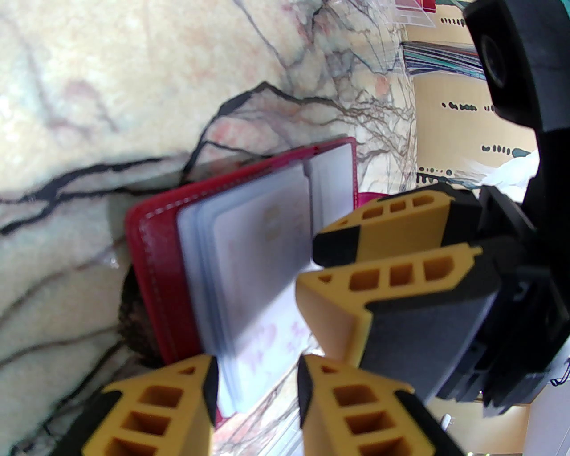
distance from camera to the spot at pixel (255, 387)?
Options: 11 centimetres | 8 centimetres
11 centimetres
How far away does the spot at pixel (111, 134) sit from the point where this was shot?
Options: 3 centimetres | 2 centimetres | 6 centimetres | 1 centimetre
6 centimetres
Guess how far the spot at pixel (215, 241) is from the lens.
Options: 8 centimetres | 4 centimetres
8 centimetres
camera distance: the spot at pixel (439, 244) less than the spot at pixel (108, 205)?
Options: No | Yes
No
From this vantage point, how far off is the spot at pixel (156, 141)?
Options: 3 centimetres | 5 centimetres | 7 centimetres | 2 centimetres
7 centimetres
depth from camera for the spot at pixel (207, 431)
Options: 7 centimetres | 18 centimetres | 11 centimetres | 29 centimetres
7 centimetres
